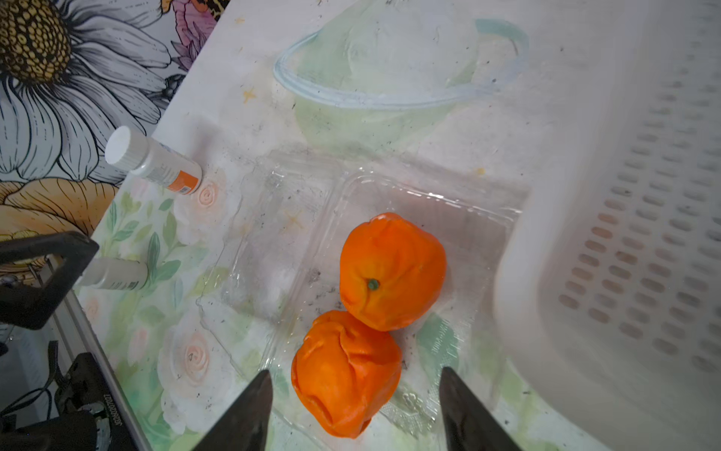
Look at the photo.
Which way should you move, and how far in each direction, so you point directly at the orange seen at x=391, y=256? Measure in cm. -> 2.2 right / 1.0 up
If the end effector should aim straight at the bottle seen at x=136, y=154, what in-plane move is needed? Measure in cm. -> 22.2 left / 4.2 up
gripper to the container seen at x=309, y=198: go left or go right? -> left
Going 10 cm along the direction the fingers point: short of the orange seen at x=391, y=256 still? (yes/no) -> No
how far forward along the gripper's axis is the container seen at x=309, y=198 relative to the finger tips
Measure in cm. Number only. -> 18.2
fingertips to the bottle seen at x=136, y=154, forward component along the gripper's pointing direction only? Measure in cm. Number only. -> 19.7
